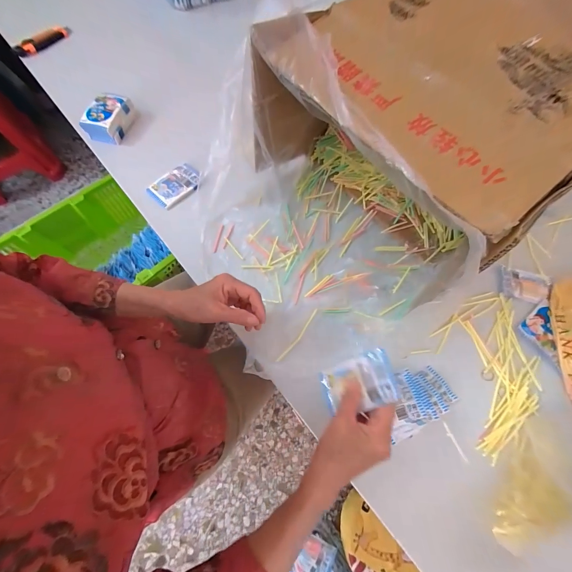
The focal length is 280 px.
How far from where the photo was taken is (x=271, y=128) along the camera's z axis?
466mm

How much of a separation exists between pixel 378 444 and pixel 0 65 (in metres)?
1.922

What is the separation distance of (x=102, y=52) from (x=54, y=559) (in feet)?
4.156

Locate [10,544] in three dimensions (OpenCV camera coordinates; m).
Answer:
(-0.161, 0.151, 0.163)

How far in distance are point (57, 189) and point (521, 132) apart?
1.708m

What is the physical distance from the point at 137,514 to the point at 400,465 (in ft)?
1.744

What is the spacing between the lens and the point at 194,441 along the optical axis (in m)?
0.412

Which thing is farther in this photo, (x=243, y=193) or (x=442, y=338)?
(x=243, y=193)

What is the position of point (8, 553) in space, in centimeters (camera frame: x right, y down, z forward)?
(-15.9, 15.3, 16.0)

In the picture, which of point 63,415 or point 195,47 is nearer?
point 63,415

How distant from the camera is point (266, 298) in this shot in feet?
1.637

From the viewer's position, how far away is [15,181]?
4.149ft

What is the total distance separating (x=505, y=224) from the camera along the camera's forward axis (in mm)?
285

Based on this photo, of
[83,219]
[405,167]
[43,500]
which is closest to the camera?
[43,500]

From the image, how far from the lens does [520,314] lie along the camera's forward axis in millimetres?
516

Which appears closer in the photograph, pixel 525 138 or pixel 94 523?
pixel 94 523

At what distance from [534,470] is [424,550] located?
0.779 feet

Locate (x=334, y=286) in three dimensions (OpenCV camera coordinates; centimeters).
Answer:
(9.0, 0.1, 51.9)

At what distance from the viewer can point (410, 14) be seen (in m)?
0.382

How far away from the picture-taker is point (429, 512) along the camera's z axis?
506 millimetres

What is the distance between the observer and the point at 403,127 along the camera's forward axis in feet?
1.112

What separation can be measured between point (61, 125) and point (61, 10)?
0.619 m

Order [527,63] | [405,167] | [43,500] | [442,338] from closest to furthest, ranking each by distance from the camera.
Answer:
[43,500]
[405,167]
[527,63]
[442,338]
